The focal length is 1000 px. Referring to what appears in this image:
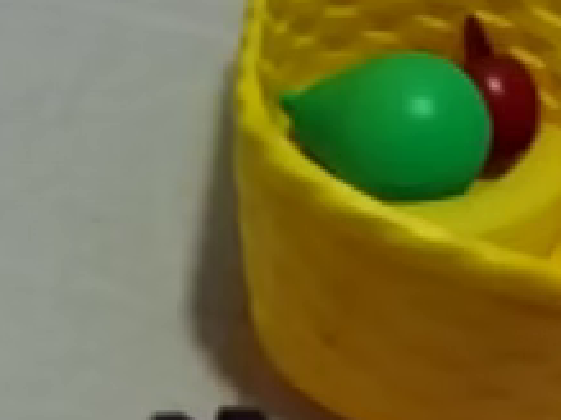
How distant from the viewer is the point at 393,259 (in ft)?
0.824

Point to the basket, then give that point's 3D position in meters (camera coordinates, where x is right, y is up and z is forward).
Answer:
(487, 308), at (0.054, -0.026, 0.256)

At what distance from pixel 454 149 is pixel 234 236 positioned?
0.293 ft

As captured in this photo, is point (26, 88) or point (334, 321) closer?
point (334, 321)

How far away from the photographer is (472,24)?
430 mm

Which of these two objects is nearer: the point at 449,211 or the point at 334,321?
the point at 334,321

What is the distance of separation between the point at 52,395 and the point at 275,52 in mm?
171

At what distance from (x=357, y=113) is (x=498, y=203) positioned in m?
0.063

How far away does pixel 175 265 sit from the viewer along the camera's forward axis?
0.364m

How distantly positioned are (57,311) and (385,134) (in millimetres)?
134

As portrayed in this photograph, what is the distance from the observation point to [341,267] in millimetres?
262

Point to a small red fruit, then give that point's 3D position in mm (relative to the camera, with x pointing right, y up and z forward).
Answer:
(503, 98), at (93, 46, 408)

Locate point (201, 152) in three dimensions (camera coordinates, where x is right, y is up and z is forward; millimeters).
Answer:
(-33, 24, 410)

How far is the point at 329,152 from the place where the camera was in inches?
14.94

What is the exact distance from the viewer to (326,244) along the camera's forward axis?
0.853 ft

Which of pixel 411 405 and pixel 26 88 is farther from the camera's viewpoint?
pixel 26 88

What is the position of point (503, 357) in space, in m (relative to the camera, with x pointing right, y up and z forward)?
(0.062, -0.041, 0.272)

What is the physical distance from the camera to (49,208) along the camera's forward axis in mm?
371

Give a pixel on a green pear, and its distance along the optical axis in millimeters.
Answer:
(395, 124), 365 millimeters

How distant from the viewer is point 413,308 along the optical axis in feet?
0.858
